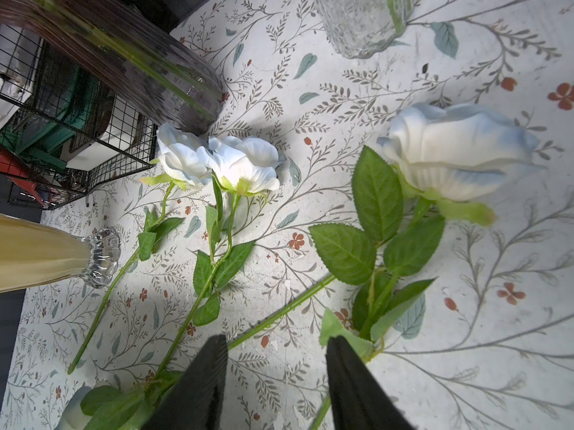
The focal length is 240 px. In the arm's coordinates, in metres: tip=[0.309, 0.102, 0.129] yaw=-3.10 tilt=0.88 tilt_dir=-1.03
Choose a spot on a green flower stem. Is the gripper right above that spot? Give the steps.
Green flower stem: at (309, 293)
Where the gripper would land: (280, 347)
Offset right in the image ≈ -0.036 m (measured in the arm's xy plane; from this camera angle, the point appears right of the landing spot)
Offset up in the image ≈ 0.016 m
Image right, in the arm's axes = (cos(yaw), sin(yaw)) = (cos(-3.10), sin(-3.10)) = (-0.999, -0.042)
Image up, in the arm's axes = (-sin(yaw), cos(yaw)) = (0.042, -0.999)
Move = offset right · image right + offset up · image up = -0.036 · (-0.999, -0.042) + 0.016 · (0.042, -0.999) = (0.037, -0.014) m
Target = tip + move = (0.309, 0.102) + (0.037, -0.014) = (0.346, 0.088) m
Length of the move = √(0.037² + (-0.014)²) = 0.040 m
Lined up (within 0.02 m)? 0.040 ≥ 0.02, so no
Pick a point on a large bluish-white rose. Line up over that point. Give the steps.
Large bluish-white rose: at (460, 149)
Where the gripper would land: (280, 347)
Offset right in the image ≈ 0.079 m
Offset up in the image ≈ 0.091 m
Image right, in the arm's axes = (cos(yaw), sin(yaw)) = (cos(-3.10), sin(-3.10)) = (-0.999, -0.042)
Image up, in the arm's axes = (-sin(yaw), cos(yaw)) = (0.042, -0.999)
Move = offset right · image right + offset up · image up = 0.079 · (-0.999, -0.042) + 0.091 · (0.042, -0.999) = (-0.075, -0.094) m
Target = tip + move = (0.309, 0.102) + (-0.075, -0.094) = (0.234, 0.008) m
Length of the move = √((-0.075)² + (-0.094)²) = 0.120 m
Lined up to begin with (within 0.02 m)? 0.120 ≥ 0.02, so no
